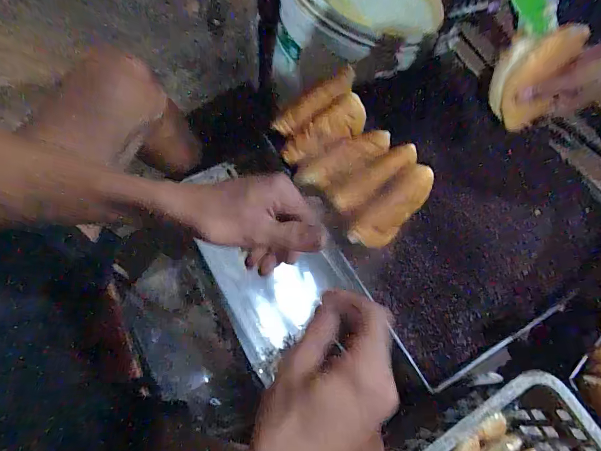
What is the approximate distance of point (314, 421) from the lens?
7.61 inches

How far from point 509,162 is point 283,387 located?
48.9 cm

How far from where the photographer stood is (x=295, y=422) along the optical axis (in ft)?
0.644

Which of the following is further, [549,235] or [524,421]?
[549,235]

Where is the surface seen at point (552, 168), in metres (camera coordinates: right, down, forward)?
(0.395, -0.089, 0.539)

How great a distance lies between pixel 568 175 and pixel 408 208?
279 mm

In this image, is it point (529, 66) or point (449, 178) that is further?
point (449, 178)

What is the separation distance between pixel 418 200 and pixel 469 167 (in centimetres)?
10.3

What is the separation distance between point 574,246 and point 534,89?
0.309 meters

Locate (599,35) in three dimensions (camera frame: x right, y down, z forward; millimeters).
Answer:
(353, -224, 405)

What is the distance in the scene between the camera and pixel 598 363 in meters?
0.585

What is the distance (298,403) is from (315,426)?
1.6 centimetres

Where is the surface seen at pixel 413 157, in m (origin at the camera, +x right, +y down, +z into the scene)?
(0.161, -0.096, 0.487)

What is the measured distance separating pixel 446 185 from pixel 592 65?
0.220m

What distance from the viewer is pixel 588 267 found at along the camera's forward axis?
594 millimetres

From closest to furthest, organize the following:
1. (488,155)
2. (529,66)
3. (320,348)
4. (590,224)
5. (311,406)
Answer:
1. (311,406)
2. (320,348)
3. (529,66)
4. (488,155)
5. (590,224)

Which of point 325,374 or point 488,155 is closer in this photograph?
point 325,374

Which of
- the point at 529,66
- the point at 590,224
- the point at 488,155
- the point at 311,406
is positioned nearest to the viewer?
the point at 311,406

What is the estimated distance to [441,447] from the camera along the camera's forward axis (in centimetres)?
40.9

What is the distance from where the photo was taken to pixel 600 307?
0.601 m

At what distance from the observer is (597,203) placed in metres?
0.551

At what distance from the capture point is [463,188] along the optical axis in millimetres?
518

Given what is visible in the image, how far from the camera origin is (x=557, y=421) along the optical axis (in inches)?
18.30
